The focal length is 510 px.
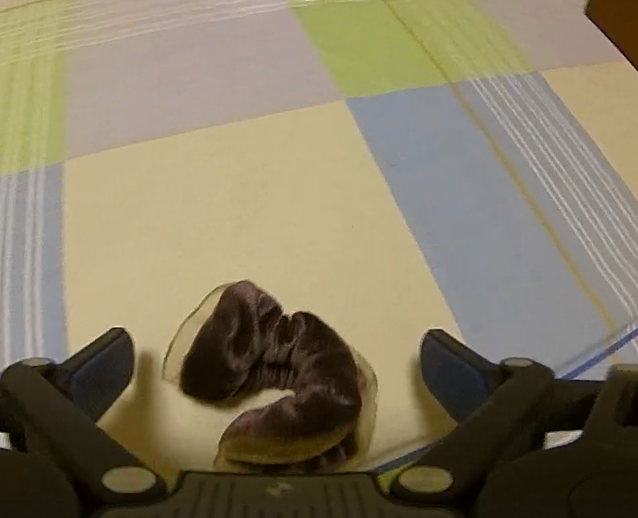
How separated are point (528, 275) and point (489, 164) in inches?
2.54

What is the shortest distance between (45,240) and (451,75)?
0.239 m

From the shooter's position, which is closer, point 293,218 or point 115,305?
point 115,305

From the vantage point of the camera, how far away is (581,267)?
219 millimetres

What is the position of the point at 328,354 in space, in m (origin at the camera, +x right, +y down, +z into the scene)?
(0.003, 0.029, 0.151)

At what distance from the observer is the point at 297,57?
274 mm

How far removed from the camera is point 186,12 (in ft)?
0.948

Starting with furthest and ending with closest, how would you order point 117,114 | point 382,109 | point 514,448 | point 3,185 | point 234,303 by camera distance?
1. point 382,109
2. point 117,114
3. point 3,185
4. point 234,303
5. point 514,448

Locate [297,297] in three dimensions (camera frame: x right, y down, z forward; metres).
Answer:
(-0.008, 0.015, 0.195)

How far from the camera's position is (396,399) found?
0.585 ft

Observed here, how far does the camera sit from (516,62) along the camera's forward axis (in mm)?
302

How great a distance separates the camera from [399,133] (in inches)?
9.82

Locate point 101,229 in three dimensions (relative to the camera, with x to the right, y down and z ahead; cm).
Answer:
(-9.1, -1.2, 19.9)

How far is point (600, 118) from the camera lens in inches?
11.16

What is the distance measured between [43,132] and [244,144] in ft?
0.341

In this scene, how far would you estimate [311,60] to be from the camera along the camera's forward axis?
27.3 cm

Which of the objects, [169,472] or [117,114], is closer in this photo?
[169,472]

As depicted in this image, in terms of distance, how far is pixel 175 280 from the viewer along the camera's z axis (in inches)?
7.57

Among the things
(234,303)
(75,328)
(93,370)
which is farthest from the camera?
(75,328)

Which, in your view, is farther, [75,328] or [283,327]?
[75,328]

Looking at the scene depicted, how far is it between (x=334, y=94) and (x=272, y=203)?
0.269 ft

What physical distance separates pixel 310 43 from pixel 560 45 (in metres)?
0.194

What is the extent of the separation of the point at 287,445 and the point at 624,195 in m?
0.232
